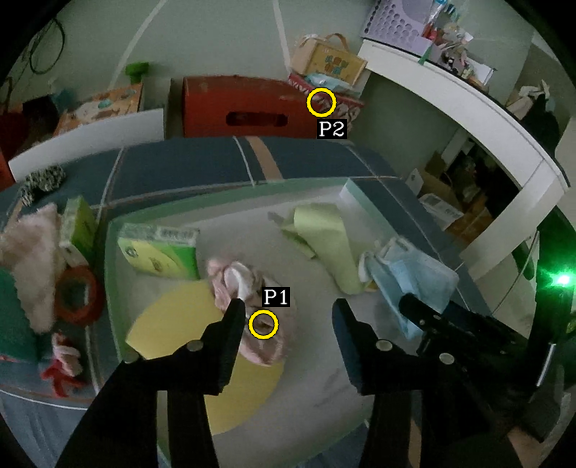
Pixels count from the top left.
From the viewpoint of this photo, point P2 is 522 mm away.
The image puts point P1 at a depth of 138 mm.
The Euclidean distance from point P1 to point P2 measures 609 mm.
